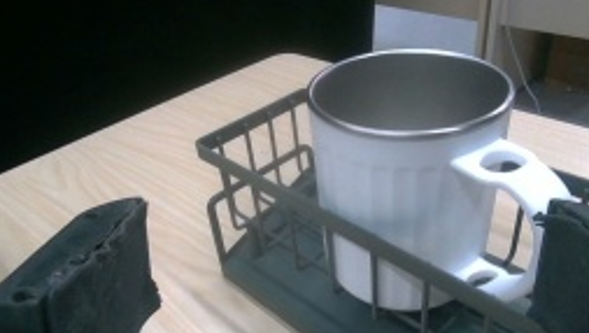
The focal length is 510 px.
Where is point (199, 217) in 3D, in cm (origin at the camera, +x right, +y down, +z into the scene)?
(-7.6, 4.1, 40.4)

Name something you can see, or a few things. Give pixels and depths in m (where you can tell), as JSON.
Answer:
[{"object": "basket wall", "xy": [362, 303]}, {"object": "mug", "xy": [406, 178], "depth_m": 0.193}]

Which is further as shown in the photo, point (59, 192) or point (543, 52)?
point (543, 52)

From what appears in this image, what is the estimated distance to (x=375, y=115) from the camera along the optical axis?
263 mm

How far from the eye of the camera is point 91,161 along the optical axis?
1.629 ft

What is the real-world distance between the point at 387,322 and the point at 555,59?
6.525 ft

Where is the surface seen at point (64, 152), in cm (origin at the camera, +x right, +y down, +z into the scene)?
(-23.7, -1.4, 52.1)

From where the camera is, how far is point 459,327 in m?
0.255

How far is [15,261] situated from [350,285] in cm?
27.5

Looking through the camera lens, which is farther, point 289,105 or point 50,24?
point 50,24

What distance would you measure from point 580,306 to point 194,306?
0.894 ft

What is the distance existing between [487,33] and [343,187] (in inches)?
65.62

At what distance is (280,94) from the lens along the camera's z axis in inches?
23.19

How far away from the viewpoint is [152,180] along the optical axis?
45.8 centimetres

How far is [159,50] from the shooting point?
0.997m

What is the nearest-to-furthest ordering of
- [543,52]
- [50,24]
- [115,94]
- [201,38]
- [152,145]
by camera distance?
[152,145] < [50,24] < [115,94] < [201,38] < [543,52]

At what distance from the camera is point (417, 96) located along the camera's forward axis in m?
0.259

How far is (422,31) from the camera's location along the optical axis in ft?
8.461
